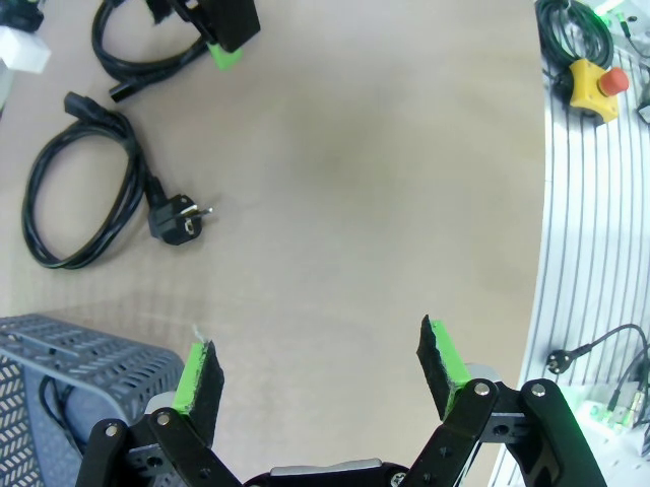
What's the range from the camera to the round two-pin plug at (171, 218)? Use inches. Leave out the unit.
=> 10
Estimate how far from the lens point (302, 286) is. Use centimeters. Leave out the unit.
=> 30
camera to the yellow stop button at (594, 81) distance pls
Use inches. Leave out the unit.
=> 15
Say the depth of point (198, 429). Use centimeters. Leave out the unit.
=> 9
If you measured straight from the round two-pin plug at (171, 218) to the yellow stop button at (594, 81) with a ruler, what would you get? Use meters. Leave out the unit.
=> 0.57
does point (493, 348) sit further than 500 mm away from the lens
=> No.
